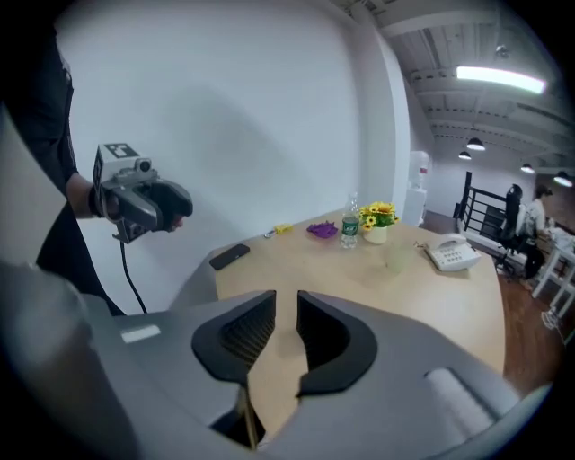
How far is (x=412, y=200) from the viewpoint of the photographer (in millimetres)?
1289

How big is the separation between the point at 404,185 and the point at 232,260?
164.6 cm

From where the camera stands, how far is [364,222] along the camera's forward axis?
1.661 feet

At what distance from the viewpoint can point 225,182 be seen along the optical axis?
0.55 metres

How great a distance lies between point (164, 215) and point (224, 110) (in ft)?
1.81

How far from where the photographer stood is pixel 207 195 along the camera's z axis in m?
0.53

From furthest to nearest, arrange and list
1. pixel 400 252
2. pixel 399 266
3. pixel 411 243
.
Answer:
1. pixel 411 243
2. pixel 400 252
3. pixel 399 266

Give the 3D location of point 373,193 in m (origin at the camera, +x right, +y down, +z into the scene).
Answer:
(0.777, -0.312, 1.107)

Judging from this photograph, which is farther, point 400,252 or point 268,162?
point 268,162

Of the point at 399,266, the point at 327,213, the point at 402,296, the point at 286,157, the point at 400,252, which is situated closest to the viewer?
the point at 402,296

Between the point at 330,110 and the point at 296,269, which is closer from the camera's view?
the point at 296,269

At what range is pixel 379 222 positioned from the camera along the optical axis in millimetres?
513

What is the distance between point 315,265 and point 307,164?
575 millimetres

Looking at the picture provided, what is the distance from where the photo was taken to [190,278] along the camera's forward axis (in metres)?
0.58

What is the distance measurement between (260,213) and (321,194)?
42.7cm

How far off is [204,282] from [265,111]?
3.006ft

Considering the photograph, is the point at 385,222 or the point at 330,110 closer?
the point at 385,222

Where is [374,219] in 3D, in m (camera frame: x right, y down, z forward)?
(0.327, -0.030, 0.468)

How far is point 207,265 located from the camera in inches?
24.32

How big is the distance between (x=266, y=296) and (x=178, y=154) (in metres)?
0.63

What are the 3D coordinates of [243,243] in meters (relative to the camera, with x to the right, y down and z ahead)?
(-0.210, 0.075, 0.607)

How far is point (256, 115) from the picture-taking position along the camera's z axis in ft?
1.68

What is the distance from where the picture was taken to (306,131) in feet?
2.19
